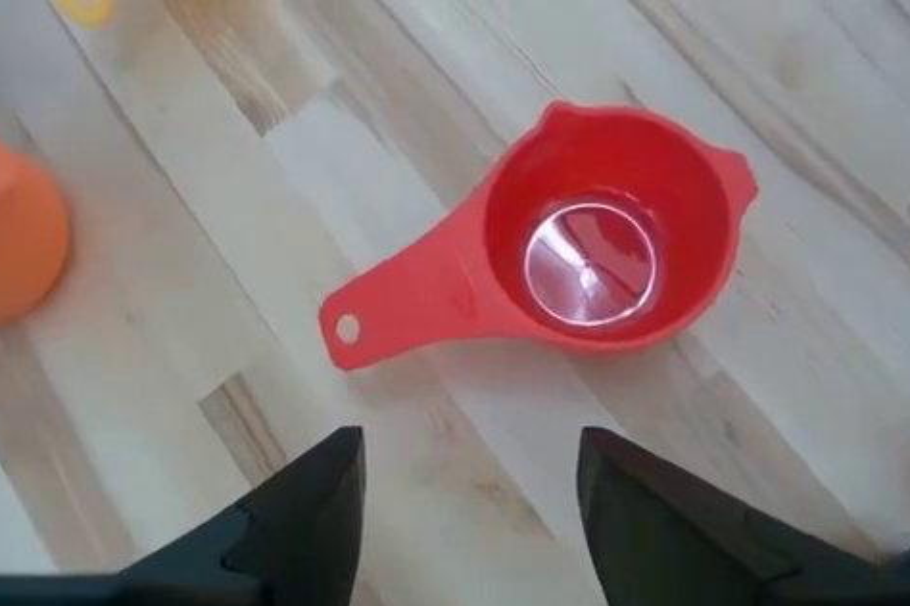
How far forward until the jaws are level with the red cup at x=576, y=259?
roughly 13.9 cm
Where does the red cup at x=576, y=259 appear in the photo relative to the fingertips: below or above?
above
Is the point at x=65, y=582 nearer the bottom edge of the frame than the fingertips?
yes
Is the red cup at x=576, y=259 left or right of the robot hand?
right
